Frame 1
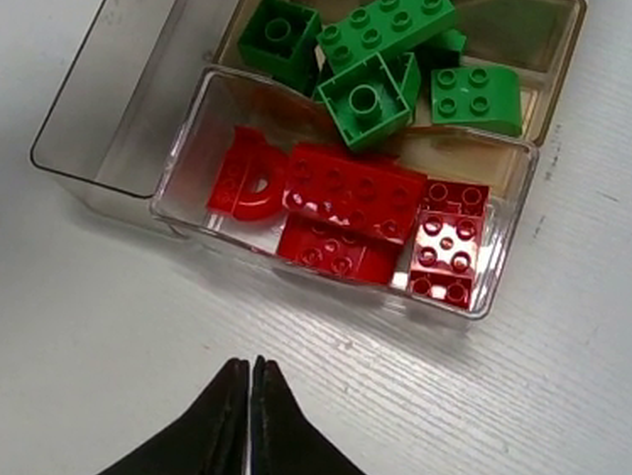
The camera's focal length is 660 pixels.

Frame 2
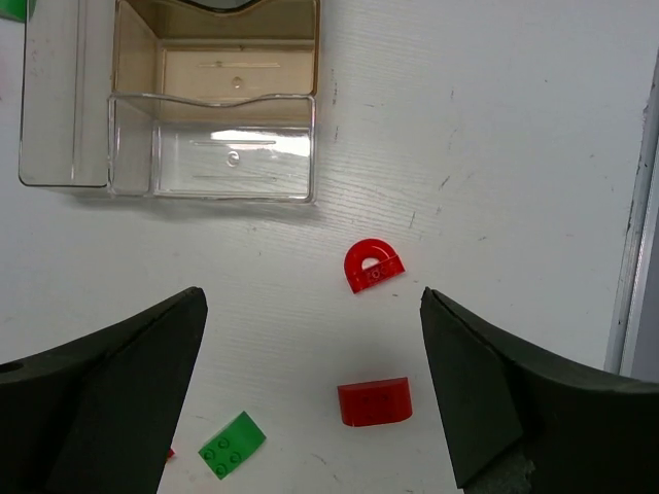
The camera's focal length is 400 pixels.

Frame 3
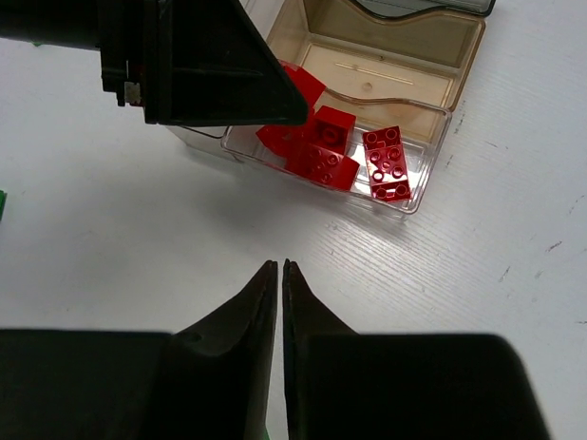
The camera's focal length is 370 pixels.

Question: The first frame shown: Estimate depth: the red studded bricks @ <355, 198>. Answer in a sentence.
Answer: From where the picture was taken, the red studded bricks @ <355, 198> are about 31.6 centimetres away.

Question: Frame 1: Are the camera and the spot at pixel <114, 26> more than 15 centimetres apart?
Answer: yes

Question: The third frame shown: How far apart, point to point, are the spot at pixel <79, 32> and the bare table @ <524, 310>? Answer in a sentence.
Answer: The straight-line distance between the spot at pixel <79, 32> and the bare table @ <524, 310> is 33.8 centimetres.

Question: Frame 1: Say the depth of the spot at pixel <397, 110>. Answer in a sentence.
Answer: The scene depth at the spot at pixel <397, 110> is 31.4 centimetres.

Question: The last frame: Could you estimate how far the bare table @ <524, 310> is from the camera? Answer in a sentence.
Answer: The estimated depth of the bare table @ <524, 310> from the camera is 28.6 centimetres.

